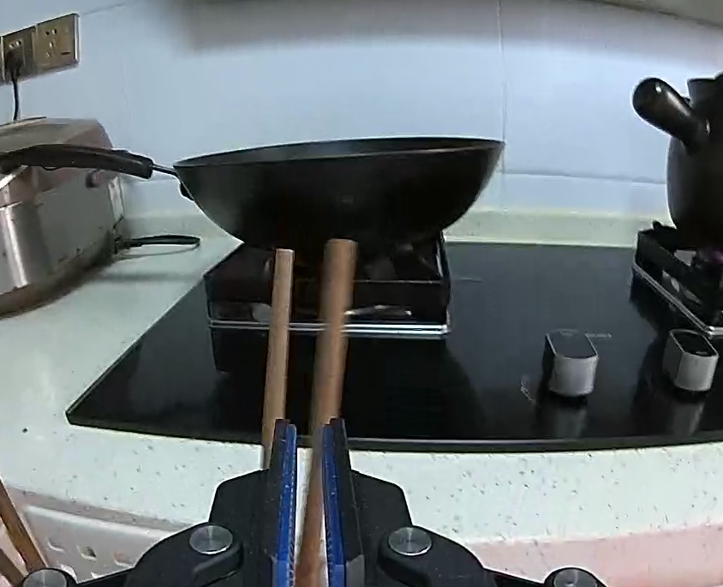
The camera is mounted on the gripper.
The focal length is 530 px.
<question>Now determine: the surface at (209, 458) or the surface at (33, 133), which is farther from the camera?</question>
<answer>surface at (33, 133)</answer>
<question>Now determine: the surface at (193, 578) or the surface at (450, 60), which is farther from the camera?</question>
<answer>surface at (450, 60)</answer>
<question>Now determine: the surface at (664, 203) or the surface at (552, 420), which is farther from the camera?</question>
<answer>surface at (664, 203)</answer>
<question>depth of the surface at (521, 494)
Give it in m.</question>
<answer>0.261</answer>
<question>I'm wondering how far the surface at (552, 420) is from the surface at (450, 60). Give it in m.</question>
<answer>0.569</answer>
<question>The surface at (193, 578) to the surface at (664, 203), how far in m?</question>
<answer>0.874</answer>
